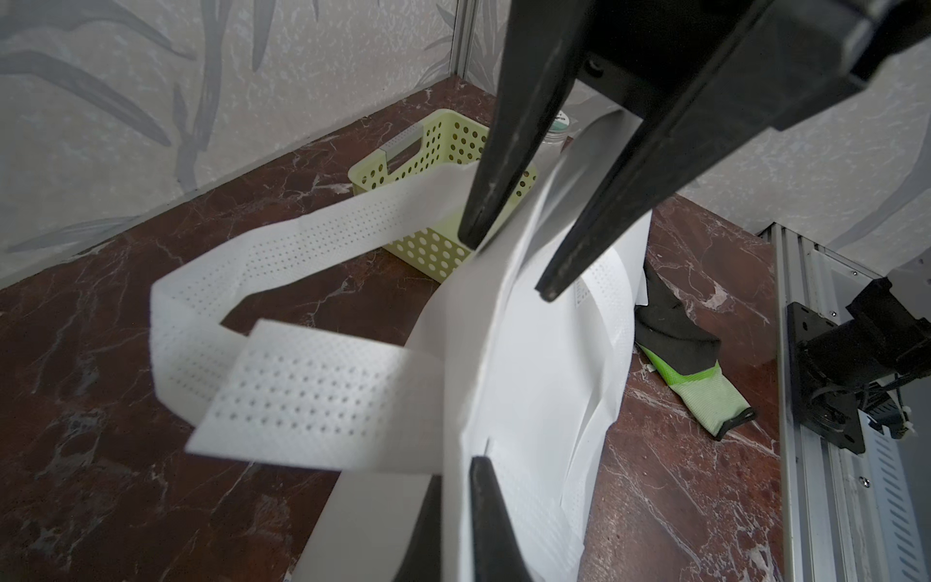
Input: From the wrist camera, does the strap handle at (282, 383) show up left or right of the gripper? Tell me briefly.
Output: I'd say left.
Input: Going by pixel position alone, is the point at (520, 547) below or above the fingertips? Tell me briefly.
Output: In the frame, the point at (520, 547) is below the fingertips.
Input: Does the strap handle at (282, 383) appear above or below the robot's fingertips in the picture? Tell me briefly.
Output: In the picture, the strap handle at (282, 383) is above the robot's fingertips.
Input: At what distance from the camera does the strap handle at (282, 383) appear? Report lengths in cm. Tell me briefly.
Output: Around 6.6 centimeters.
